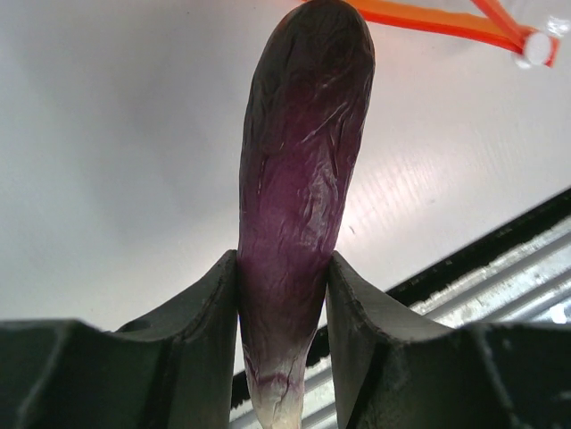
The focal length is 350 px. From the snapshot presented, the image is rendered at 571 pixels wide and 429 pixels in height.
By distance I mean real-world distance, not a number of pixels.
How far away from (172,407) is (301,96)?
8.7 cm

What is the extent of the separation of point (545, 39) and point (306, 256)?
0.541ft

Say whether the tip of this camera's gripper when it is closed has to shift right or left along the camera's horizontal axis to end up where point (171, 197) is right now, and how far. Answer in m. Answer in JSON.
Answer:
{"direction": "left", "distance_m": 0.066}

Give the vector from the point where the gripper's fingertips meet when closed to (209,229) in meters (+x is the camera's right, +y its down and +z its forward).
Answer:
(-0.046, -0.010, 0.063)

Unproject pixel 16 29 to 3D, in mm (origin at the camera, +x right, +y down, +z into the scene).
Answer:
(-135, -92, 171)

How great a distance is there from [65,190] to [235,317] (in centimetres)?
14.0

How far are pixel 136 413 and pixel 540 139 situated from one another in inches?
10.93

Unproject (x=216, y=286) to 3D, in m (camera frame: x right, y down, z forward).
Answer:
(-0.021, 0.021, 0.101)

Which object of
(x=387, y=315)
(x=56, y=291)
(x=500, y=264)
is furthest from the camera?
(x=500, y=264)

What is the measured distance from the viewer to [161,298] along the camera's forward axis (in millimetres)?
218

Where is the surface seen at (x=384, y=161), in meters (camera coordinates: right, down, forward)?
(0.061, -0.034, 0.219)

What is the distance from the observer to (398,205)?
0.749 ft

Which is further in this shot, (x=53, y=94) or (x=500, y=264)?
(x=500, y=264)

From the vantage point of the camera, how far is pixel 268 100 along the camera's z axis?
4.33 inches

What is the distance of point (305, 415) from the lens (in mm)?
257

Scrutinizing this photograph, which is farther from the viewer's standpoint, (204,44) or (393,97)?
(393,97)

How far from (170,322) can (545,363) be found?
66 mm

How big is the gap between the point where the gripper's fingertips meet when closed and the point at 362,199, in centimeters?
9.4

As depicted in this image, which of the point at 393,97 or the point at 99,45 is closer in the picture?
the point at 99,45

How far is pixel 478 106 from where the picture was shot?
0.220 metres

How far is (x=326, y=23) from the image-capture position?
0.344 feet

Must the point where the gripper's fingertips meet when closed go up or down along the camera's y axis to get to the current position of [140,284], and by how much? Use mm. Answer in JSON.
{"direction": "down", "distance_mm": 24}

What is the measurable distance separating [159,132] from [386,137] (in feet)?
0.444

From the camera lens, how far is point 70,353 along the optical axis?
0.034 meters

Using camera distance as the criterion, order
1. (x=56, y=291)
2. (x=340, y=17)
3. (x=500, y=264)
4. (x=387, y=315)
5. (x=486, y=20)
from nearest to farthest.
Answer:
(x=387, y=315)
(x=340, y=17)
(x=486, y=20)
(x=56, y=291)
(x=500, y=264)

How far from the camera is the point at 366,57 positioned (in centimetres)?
10.8

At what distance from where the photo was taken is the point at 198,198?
20.6 cm
